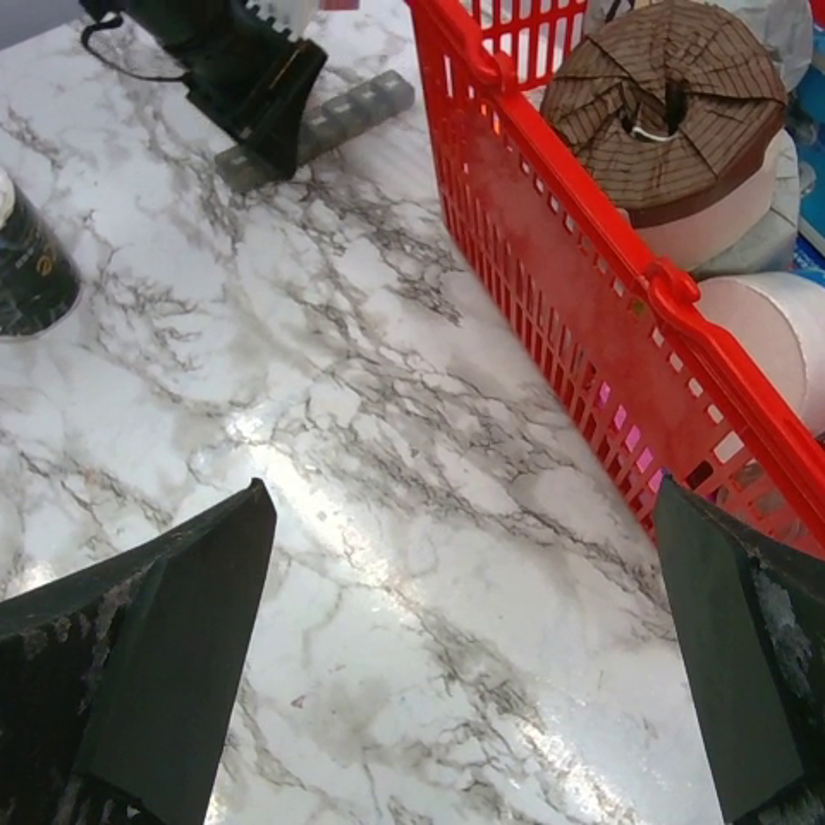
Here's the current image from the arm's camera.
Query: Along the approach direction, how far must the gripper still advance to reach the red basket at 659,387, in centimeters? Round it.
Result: 15
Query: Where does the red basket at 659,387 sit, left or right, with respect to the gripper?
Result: right
